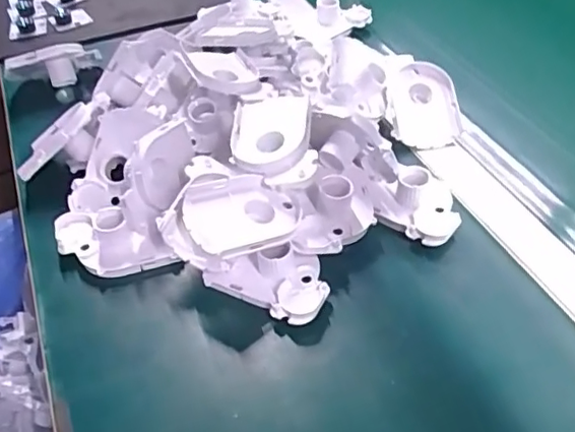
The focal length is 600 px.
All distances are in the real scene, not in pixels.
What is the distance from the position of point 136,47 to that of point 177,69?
0.163ft

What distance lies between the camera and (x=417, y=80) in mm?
573

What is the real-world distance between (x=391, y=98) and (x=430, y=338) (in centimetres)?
24.5

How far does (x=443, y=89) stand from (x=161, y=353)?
1.142ft

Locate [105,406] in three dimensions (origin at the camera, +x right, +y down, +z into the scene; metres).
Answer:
(-0.121, 0.126, 0.402)

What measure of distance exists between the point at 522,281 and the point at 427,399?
119 millimetres

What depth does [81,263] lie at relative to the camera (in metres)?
0.48

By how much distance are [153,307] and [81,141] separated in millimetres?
176

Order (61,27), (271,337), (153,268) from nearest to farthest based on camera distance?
(271,337)
(153,268)
(61,27)

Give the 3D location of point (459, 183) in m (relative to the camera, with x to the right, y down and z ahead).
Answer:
(0.162, -0.031, 0.563)

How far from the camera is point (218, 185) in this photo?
1.482 feet

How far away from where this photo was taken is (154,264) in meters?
0.48

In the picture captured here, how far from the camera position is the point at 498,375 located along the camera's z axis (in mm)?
390

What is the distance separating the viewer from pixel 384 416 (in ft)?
1.26

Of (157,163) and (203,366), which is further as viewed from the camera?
(157,163)

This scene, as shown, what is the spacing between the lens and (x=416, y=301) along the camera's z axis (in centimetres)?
44.2

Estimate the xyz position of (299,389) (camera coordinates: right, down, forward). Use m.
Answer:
(0.008, 0.117, 0.405)

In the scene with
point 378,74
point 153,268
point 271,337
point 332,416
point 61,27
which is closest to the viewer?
point 332,416

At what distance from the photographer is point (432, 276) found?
1.501 ft

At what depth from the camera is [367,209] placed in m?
0.48

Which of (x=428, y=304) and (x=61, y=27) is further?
(x=61, y=27)

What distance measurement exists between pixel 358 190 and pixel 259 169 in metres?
0.09

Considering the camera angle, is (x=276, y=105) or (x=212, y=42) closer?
(x=276, y=105)
